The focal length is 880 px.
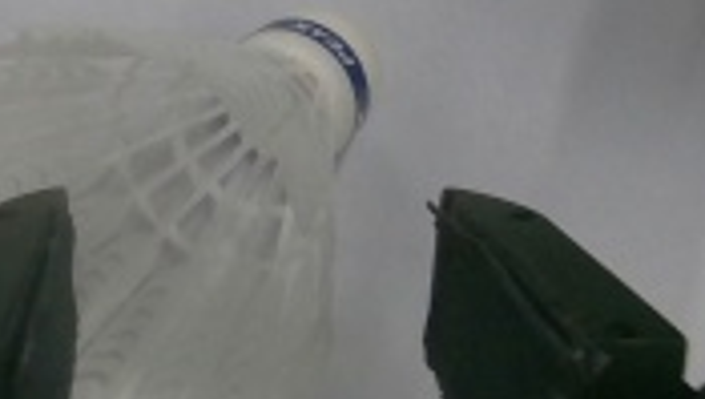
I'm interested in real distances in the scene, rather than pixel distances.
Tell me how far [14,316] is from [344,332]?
95 mm

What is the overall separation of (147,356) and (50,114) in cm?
4.5

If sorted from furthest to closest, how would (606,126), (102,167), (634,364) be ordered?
(606,126)
(102,167)
(634,364)

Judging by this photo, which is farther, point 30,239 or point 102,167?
point 102,167

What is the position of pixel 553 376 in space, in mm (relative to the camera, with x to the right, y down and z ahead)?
(16, 15, 78)

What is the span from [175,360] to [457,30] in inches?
4.16

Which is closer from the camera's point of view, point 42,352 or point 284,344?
point 42,352

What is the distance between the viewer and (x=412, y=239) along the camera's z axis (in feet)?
0.584

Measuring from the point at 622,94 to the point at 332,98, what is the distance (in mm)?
100

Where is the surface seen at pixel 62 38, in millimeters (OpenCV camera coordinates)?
(-52, -29, 152)

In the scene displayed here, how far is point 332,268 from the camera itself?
6.36 inches

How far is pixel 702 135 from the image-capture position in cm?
23.8

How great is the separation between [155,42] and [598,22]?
4.79 inches

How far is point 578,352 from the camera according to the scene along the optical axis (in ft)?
0.247

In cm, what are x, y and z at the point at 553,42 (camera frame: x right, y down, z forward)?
(4.6, -3.7, 22.2)

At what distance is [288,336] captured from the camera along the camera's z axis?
152 millimetres

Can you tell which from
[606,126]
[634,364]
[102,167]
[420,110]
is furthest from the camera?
[606,126]

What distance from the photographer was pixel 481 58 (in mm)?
207

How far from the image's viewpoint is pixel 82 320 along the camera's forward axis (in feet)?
0.430

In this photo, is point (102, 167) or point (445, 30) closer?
point (102, 167)

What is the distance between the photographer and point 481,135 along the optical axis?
19.8cm

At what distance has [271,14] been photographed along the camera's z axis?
0.592ft

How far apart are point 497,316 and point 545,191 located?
118 millimetres
